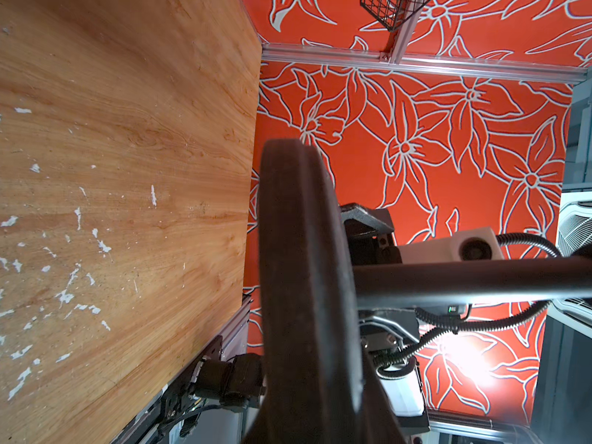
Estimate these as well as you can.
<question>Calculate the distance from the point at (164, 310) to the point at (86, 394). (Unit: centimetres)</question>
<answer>Approximately 12.6 cm.</answer>
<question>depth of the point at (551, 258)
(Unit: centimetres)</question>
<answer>Approximately 10.0 cm.</answer>
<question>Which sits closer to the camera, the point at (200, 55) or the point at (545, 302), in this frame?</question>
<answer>The point at (545, 302).</answer>
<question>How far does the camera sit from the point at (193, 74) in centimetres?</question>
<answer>Approximately 43.0 cm.</answer>
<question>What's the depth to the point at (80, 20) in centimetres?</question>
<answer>Approximately 25.5 cm.</answer>
